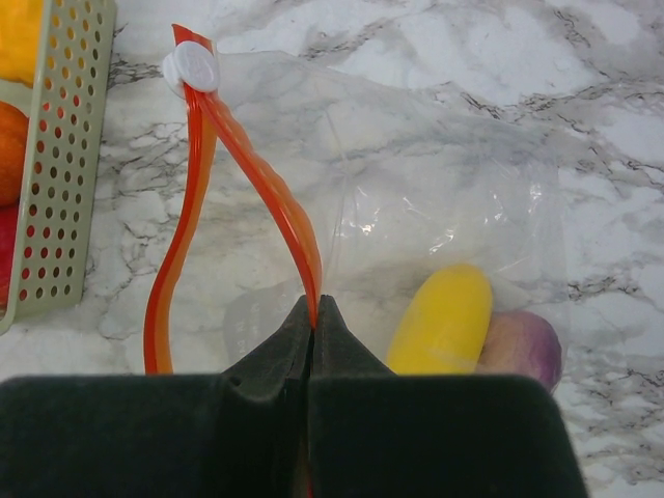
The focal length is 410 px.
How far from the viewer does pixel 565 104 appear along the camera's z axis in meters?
0.332

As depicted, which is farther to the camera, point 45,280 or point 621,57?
point 621,57

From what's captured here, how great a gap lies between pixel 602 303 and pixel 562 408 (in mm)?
91

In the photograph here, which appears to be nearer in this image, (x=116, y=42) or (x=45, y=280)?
(x=45, y=280)

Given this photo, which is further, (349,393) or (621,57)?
(621,57)

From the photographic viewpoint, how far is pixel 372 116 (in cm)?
34.0

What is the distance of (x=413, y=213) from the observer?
33.6cm

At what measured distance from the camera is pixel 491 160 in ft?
1.097

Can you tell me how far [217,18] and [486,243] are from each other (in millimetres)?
299

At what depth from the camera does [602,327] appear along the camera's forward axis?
326 millimetres

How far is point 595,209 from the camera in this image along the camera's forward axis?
329 mm

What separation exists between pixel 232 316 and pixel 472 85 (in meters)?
0.278

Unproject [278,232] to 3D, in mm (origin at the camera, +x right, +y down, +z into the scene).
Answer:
(-47, -15, 341)

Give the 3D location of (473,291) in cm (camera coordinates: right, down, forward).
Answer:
(9.3, 2.7, 27.1)

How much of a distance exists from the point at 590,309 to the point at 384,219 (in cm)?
18.2

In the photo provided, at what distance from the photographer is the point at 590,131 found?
1.085 feet

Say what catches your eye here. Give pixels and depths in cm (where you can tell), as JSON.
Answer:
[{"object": "white slider", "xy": [195, 70], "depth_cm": 12.1}, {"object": "zipper", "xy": [274, 198]}, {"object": "pale green mesh basket", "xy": [62, 176]}, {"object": "clear zip-top bag", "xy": [457, 198]}]

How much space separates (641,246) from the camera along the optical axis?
12.83 inches
